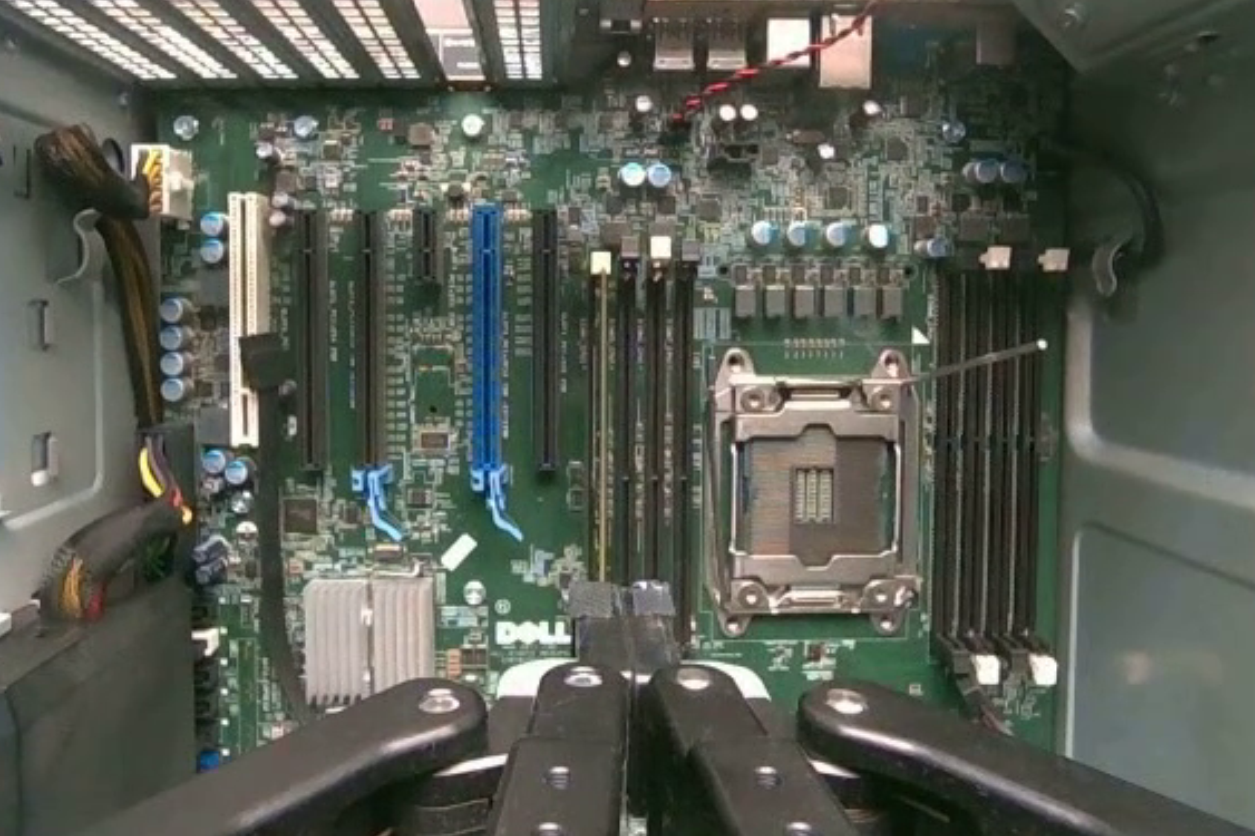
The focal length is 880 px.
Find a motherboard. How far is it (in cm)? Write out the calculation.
Position in the image: (623, 337)
Edge pixels: (166, 397), (1058, 385)
Apparent span = sqrt((1058 - 166)**2 + (397 - 385)**2) = 892 px
Actual span ~ 31.8 cm
Depth = focal length * actual span / apparent span = 880 * 31.8 / 892 = 31.4 cm
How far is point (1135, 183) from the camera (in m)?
0.275
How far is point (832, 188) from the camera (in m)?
0.312
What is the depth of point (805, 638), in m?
0.318
